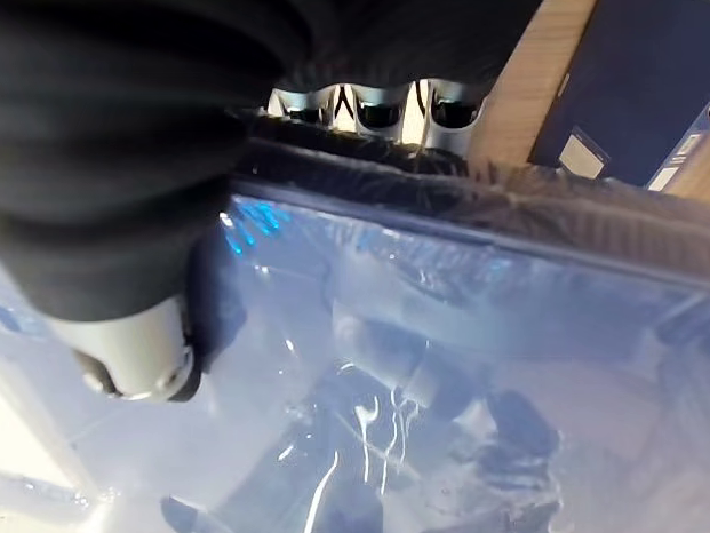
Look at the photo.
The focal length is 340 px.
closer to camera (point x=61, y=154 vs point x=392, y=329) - Point x=61, y=154.
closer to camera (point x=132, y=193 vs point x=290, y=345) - Point x=132, y=193.
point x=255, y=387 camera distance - 80 mm.
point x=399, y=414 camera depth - 78 mm.
